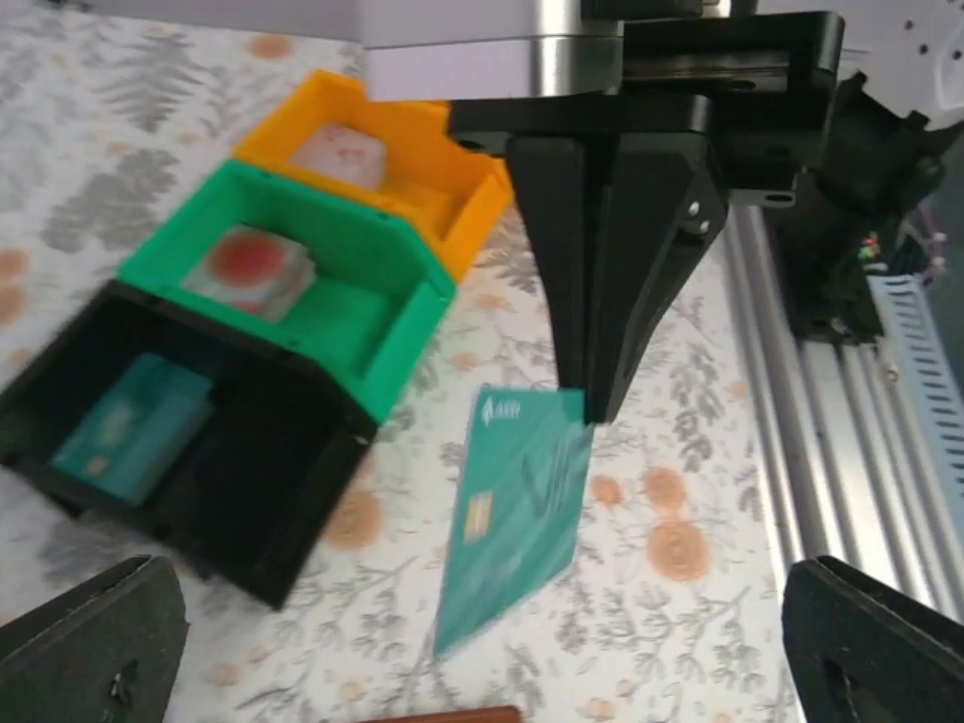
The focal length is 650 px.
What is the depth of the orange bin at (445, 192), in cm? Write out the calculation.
Actual size ≈ 18.3 cm
Edge pixels: (286, 101), (496, 217)
Size in pixels = √((496 − 286)² + (217 − 101)²) = 240 px
Distance from the camera = focal length × actual size / size in pixels = 650 × 18.3 / 240 = 49.6 cm
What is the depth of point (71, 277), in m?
0.481
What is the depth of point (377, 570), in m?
0.383
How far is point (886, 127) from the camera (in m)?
0.423
